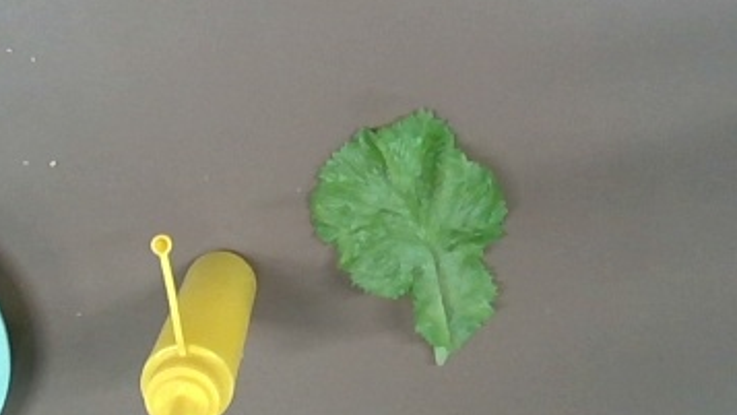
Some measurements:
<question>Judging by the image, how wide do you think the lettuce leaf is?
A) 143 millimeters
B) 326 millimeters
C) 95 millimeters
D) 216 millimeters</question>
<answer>A</answer>
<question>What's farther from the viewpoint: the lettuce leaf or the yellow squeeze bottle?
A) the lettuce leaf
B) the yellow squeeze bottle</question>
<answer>A</answer>
